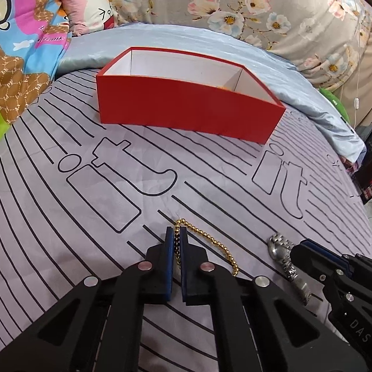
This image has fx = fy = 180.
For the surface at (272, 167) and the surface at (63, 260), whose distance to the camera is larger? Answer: the surface at (272, 167)
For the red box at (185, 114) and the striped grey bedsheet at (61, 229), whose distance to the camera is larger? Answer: the red box
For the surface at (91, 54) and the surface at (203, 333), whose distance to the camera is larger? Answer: the surface at (91, 54)
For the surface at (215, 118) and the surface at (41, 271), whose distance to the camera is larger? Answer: the surface at (215, 118)
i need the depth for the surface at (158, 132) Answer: 19.8 cm
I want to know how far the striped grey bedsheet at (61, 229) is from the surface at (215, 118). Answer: 19.6 cm
